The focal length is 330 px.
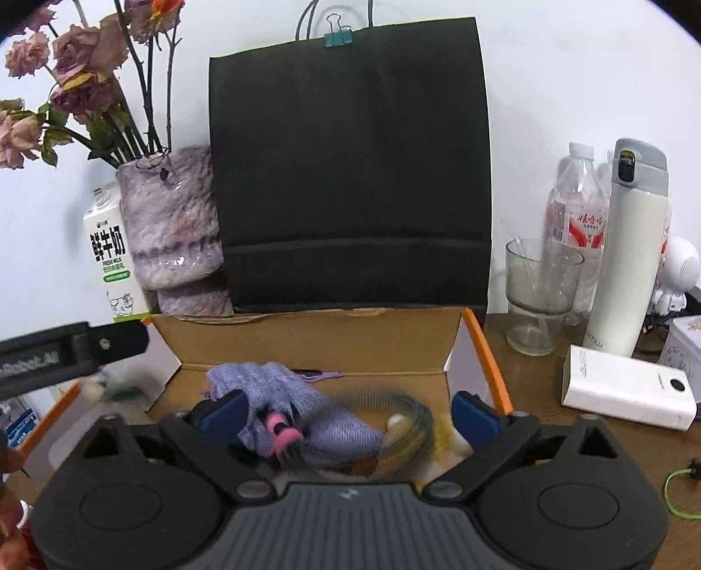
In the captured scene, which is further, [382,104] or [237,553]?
[382,104]

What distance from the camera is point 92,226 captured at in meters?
0.321

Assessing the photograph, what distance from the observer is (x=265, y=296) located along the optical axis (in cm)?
32.2

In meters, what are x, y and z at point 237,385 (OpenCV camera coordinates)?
(-0.093, 0.056, 0.251)

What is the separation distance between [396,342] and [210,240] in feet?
0.741

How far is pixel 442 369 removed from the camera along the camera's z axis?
0.988ft

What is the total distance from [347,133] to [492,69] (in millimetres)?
215

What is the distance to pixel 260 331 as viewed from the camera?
30.6 centimetres

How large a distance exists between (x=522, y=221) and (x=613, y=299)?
16.1 centimetres

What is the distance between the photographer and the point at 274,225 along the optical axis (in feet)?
0.957

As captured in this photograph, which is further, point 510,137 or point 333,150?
point 510,137

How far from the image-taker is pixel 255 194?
0.915 feet

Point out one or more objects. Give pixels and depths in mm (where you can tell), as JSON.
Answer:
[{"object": "box", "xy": [455, 337], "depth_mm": 281}, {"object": "cable", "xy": [421, 424]}]

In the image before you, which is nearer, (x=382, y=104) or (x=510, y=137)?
(x=382, y=104)

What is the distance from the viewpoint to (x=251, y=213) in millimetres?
287

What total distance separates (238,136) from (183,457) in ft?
0.928

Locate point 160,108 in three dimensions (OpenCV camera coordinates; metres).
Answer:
(-0.257, -0.281, 0.316)

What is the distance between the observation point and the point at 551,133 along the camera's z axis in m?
0.295
